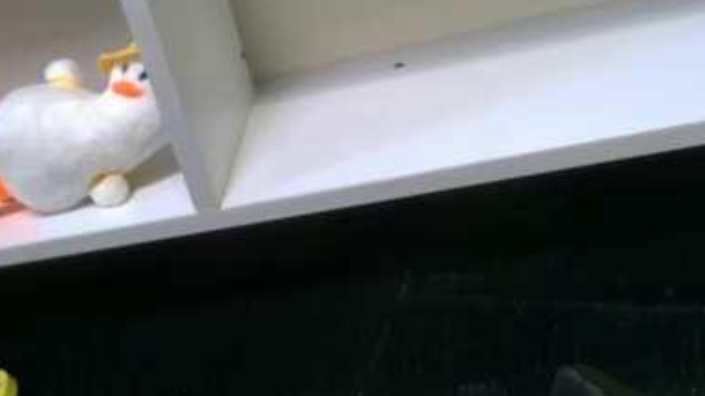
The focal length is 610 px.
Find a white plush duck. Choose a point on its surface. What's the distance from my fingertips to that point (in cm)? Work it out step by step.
Where the fingertips would meet: pixel (273, 366), depth ≈ 9.9 cm
White plush duck: pixel (71, 136), depth ≈ 34.0 cm
Ahead = object depth - fingertip depth = 34.0 - 9.9 = 24.1 cm
Right of the fingertips ≈ -11.2 cm
Down from the fingertips ≈ -5.4 cm
Distance = √(ahead² + right² + down²) = √(24.1² + (-11.2)² + (-5.4)²) = 27.1 cm
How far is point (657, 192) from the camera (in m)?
0.38
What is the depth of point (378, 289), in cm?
37.1
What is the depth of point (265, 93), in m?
0.46
